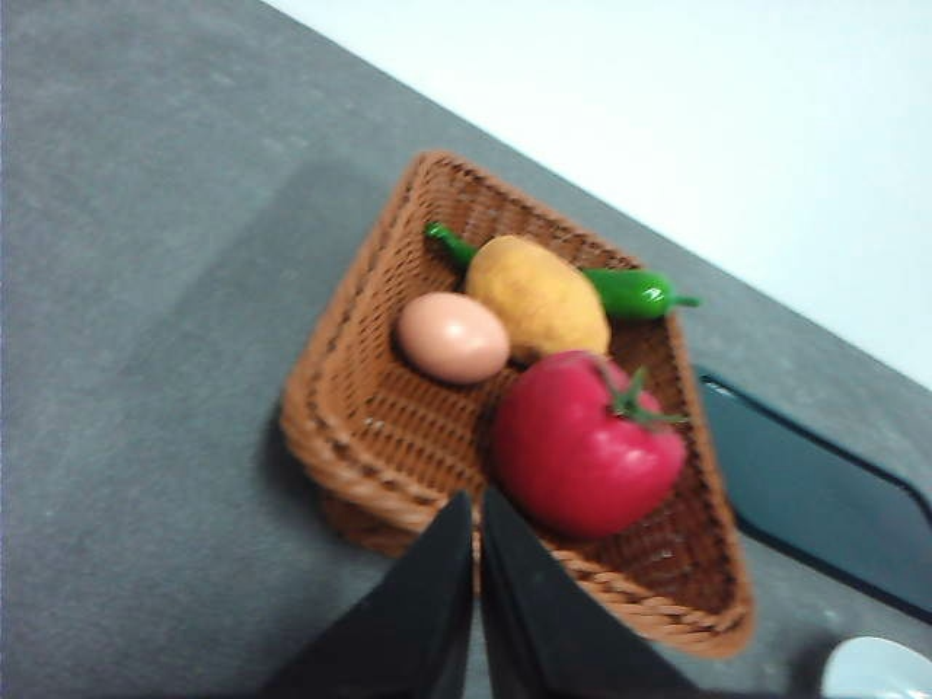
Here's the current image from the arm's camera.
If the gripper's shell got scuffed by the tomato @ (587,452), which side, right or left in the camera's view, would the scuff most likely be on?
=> Right
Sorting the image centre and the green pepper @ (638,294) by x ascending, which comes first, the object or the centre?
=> The centre
